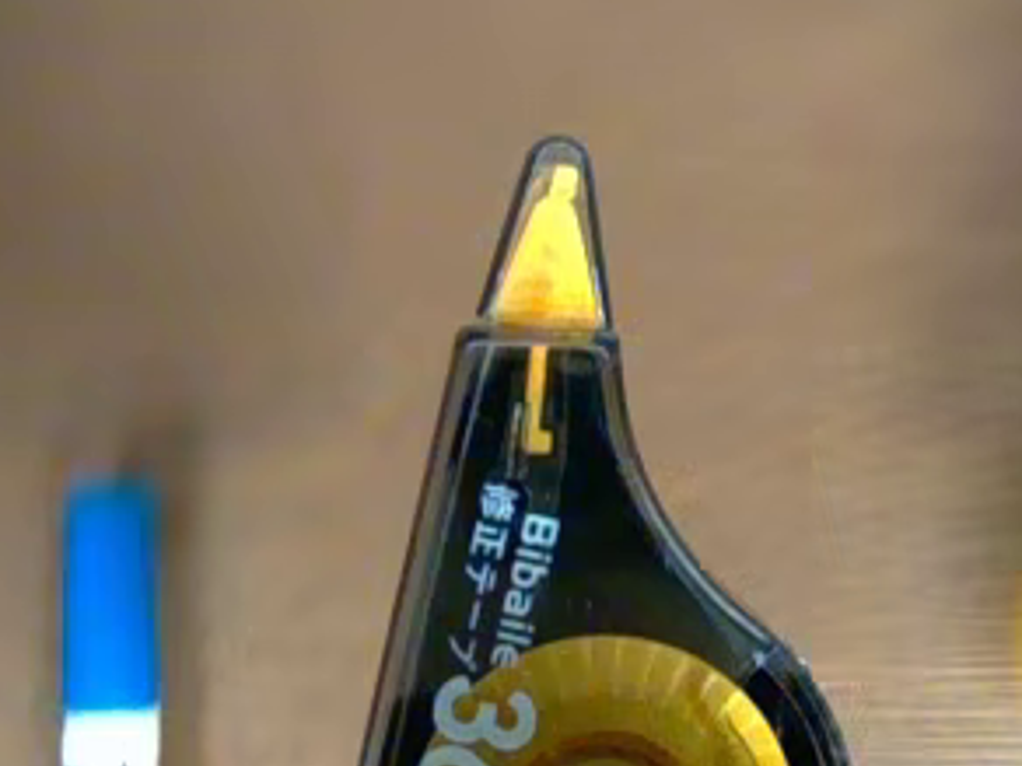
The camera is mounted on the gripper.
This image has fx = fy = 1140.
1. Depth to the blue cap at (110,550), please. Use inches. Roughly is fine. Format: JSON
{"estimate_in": 8}
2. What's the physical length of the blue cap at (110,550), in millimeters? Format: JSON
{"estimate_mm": 41}
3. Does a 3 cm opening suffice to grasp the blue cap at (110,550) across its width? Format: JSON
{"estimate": true}
